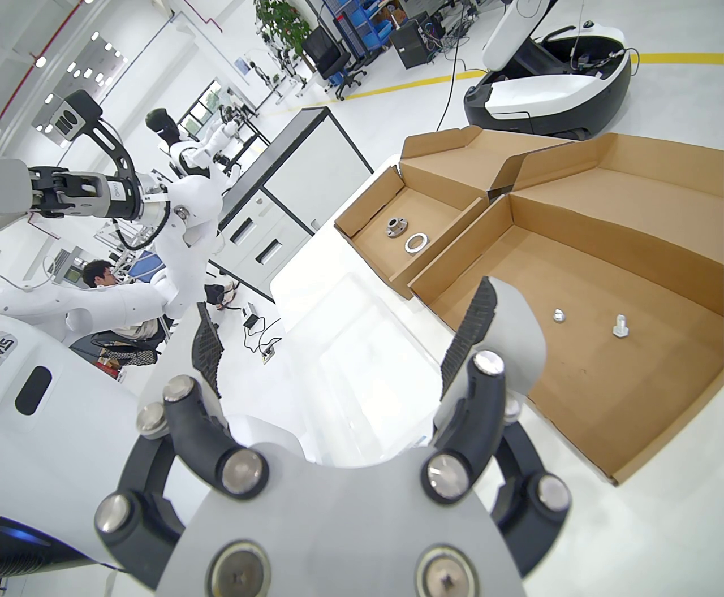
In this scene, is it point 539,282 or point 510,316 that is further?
point 539,282

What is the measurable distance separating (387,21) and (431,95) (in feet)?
9.394

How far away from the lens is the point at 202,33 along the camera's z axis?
176.94 inches

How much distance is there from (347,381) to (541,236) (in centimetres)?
40.9

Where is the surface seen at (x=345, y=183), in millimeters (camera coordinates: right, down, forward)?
(-15, -412, 1046)

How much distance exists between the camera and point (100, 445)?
0.324 m

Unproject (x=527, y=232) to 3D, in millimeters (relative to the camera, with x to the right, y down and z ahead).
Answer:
(293, -94, 429)

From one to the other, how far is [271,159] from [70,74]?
660.3cm

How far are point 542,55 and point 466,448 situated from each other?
1.929m

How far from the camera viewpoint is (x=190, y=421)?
6.6 cm

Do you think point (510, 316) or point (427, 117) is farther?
point (427, 117)

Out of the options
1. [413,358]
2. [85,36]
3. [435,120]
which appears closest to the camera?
[413,358]

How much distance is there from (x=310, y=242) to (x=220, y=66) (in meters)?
5.938

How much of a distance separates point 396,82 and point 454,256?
149.57 inches

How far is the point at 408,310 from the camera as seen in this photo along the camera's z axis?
0.497 m

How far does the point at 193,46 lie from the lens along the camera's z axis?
4.639 m

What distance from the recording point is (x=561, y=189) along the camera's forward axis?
0.377 metres

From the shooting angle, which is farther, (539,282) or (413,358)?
(413,358)

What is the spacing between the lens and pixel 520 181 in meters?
0.404

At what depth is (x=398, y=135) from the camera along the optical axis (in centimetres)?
250.9

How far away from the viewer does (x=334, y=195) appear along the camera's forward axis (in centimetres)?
104.8

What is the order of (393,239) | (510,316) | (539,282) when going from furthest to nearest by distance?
(393,239) → (539,282) → (510,316)

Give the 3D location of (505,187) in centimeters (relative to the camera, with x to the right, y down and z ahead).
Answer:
(26.3, -17.2, 43.9)
